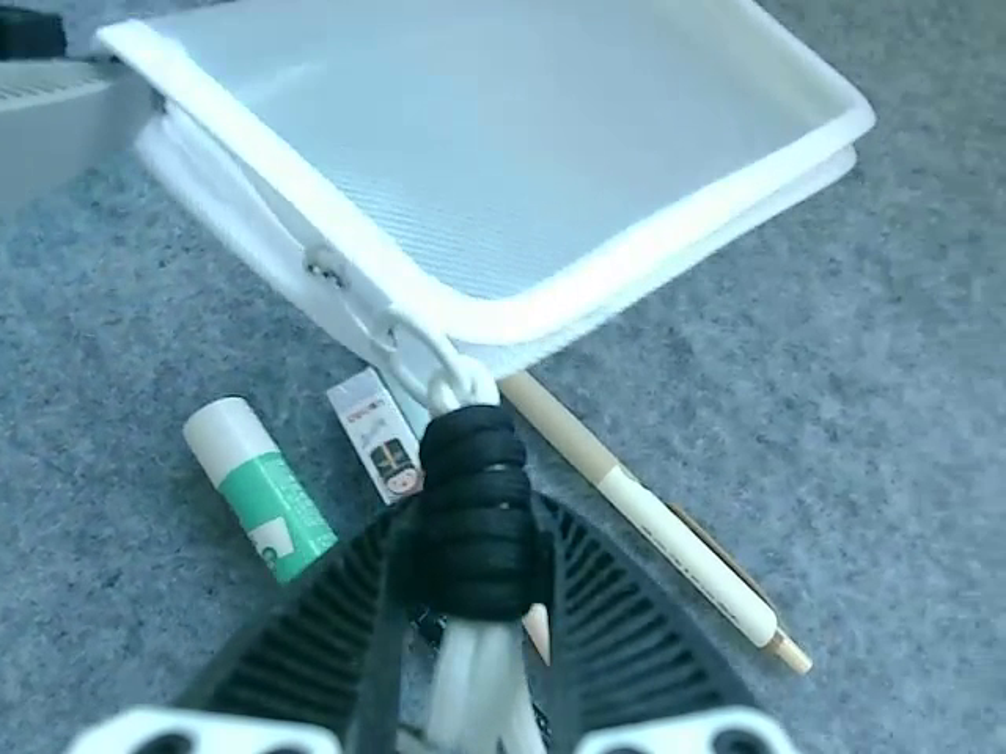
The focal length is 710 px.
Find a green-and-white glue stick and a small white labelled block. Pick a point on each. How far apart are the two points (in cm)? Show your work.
Green-and-white glue stick: pixel (258, 489), depth ≈ 19.3 cm
Small white labelled block: pixel (376, 432), depth ≈ 20.2 cm
Difference in the image plane ≈ 3.4 cm
Depth difference = 20.2 − 19.3 = 0.9 cm
Total distance = √(difference in the image plane² + depth difference²) = √(3.4² + 0.9²) = 3.5 cm
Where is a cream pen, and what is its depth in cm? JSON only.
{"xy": [651, 527], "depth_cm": 20.3}
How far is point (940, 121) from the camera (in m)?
0.264
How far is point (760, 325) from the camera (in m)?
0.233
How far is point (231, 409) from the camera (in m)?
0.202
